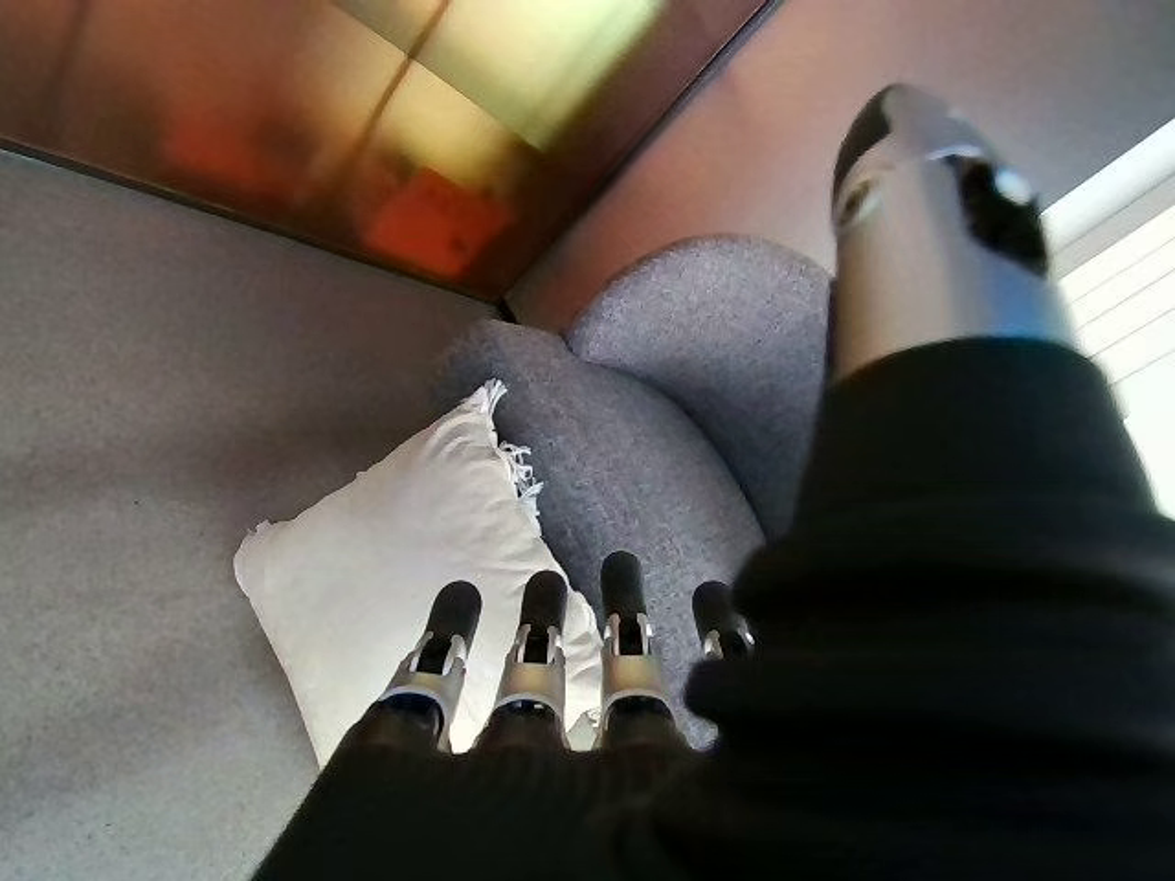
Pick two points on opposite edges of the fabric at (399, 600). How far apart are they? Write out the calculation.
Real size ≈ 30.8 cm
Opposite edges: (277, 655), (539, 538)
Size in the image = √((539 - 277)² + (655 - 538)²) = 287 px
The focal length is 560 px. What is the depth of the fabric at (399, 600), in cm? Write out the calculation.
Depth = focal length · real size / size in the image = 560 · 30.8 / 287 = 60.1 cm
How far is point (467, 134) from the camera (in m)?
1.137
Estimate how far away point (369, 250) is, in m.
1.252
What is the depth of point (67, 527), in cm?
59.1
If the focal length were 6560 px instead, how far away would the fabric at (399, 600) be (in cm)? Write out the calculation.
Depth = focal length · real size / size in the image = 6560 · 30.8 / 287 = 704.0 cm
